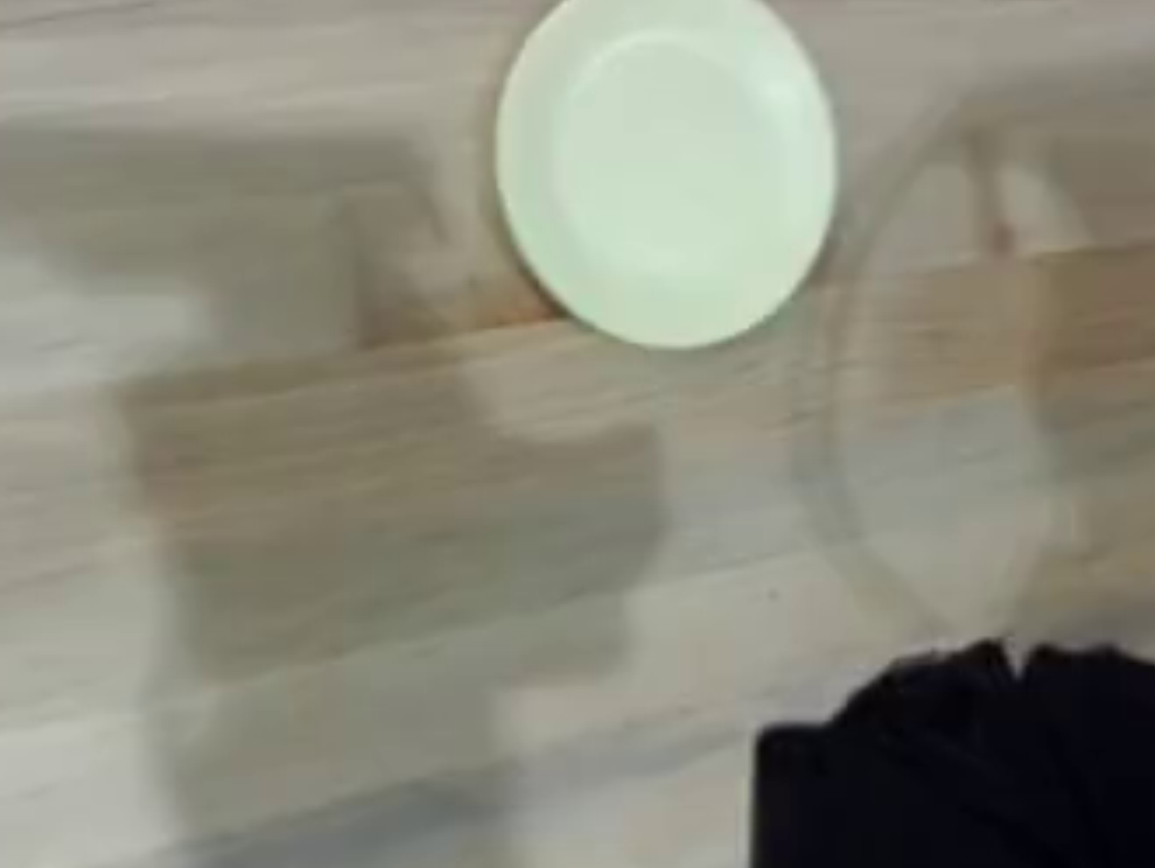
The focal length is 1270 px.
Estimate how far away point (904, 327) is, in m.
0.456
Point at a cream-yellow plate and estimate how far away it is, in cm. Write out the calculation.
Position in the image: (659, 127)
Edges: (498, 157), (834, 157)
Apparent span = 834 − 498 = 336 px
Physical span ≈ 11.2 cm
Distance = focal length × physical span ÷ apparent span = 1270 × 11.2 ÷ 336 = 42.3 cm
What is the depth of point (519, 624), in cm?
41.8
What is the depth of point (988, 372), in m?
0.475
